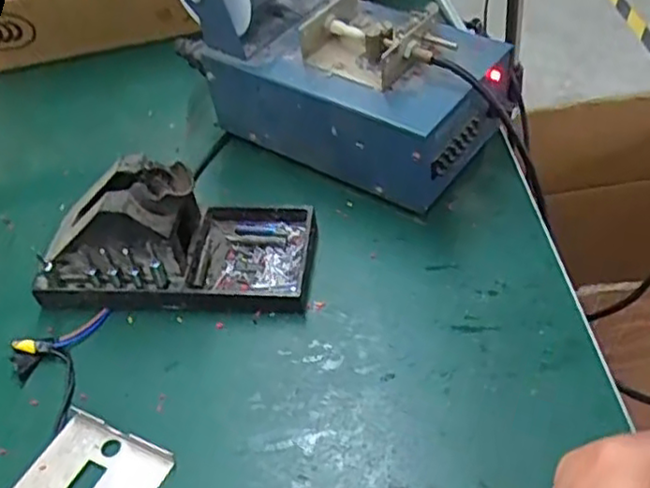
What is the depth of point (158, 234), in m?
0.370
